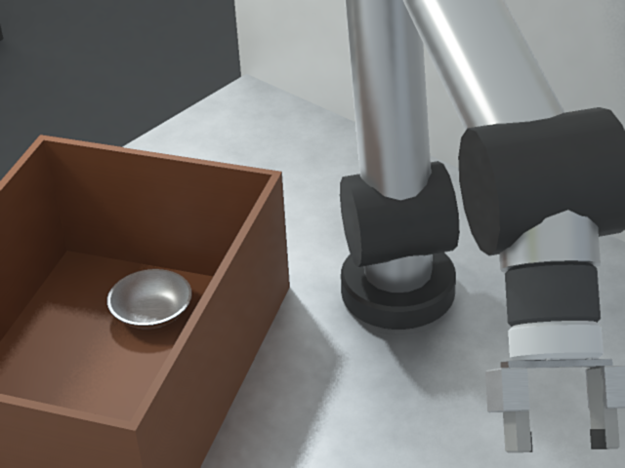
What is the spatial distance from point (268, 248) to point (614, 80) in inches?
17.28

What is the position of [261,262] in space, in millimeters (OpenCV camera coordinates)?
(-56, 31, 1342)

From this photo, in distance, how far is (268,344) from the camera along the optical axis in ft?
4.567

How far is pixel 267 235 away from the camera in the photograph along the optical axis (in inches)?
53.03

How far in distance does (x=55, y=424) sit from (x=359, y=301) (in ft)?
1.385

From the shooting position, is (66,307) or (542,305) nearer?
(542,305)

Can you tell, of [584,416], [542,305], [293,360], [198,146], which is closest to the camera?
[542,305]

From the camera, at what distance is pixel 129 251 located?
59.15 inches

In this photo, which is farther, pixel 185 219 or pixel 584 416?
pixel 185 219

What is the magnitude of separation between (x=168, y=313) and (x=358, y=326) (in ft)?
0.729

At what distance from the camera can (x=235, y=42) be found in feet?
10.684

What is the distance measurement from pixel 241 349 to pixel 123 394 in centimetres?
13.9

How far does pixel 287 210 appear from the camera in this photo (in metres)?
1.588

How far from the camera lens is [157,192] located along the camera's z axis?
142.8 cm

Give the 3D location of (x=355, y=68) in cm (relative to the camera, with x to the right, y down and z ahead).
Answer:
(4.6, -17.4, 129.1)

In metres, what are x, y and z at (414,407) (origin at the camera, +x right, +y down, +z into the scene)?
(0.109, 0.185, 1.307)

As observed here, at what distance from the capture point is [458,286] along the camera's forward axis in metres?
1.457

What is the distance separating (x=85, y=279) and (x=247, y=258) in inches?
11.32

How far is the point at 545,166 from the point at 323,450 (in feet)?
1.522

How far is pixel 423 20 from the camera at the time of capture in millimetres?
1065

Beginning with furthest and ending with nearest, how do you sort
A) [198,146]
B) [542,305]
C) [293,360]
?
[198,146]
[293,360]
[542,305]

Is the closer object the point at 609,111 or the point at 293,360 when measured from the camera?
the point at 609,111

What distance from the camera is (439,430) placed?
4.198ft
